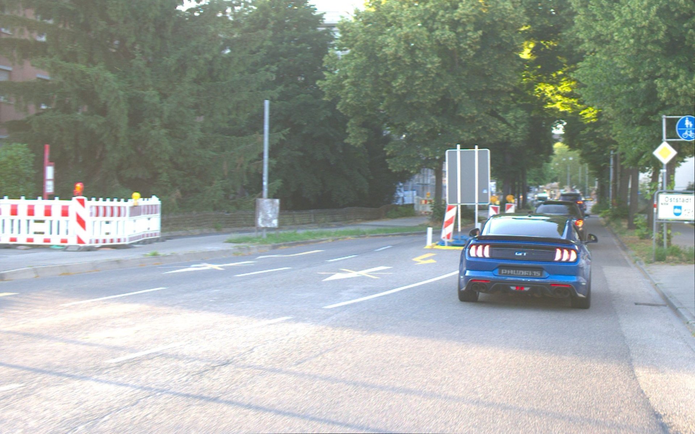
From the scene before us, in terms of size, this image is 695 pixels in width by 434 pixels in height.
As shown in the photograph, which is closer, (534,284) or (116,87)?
(534,284)

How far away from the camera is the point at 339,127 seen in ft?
208

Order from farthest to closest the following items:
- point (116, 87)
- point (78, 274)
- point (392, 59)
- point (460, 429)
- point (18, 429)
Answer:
1. point (392, 59)
2. point (116, 87)
3. point (78, 274)
4. point (460, 429)
5. point (18, 429)

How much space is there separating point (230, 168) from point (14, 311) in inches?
1111

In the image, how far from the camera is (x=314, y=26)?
66.1m

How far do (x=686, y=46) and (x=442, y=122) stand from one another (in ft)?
69.8

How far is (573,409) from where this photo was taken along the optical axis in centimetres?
930

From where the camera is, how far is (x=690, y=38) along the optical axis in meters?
30.2

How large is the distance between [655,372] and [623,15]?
806 inches

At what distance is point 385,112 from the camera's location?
65.3m

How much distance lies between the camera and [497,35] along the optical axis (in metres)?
54.1

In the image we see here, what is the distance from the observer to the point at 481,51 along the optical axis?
5173cm

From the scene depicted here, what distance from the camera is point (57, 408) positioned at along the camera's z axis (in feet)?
28.3

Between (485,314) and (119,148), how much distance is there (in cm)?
2926

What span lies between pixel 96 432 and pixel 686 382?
5.63 meters

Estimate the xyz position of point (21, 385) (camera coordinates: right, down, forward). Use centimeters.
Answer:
(-251, 133, 961)

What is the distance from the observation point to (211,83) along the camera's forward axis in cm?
4674

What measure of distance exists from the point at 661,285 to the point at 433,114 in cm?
2976

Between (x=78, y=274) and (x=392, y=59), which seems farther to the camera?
(x=392, y=59)

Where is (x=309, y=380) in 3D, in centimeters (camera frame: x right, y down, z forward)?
(-30, 137, 1021)

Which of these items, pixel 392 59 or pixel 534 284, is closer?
pixel 534 284

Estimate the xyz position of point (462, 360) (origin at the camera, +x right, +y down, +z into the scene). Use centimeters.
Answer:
(112, 140, 1184)

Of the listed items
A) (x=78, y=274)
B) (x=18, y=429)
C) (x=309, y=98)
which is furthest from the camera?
(x=309, y=98)
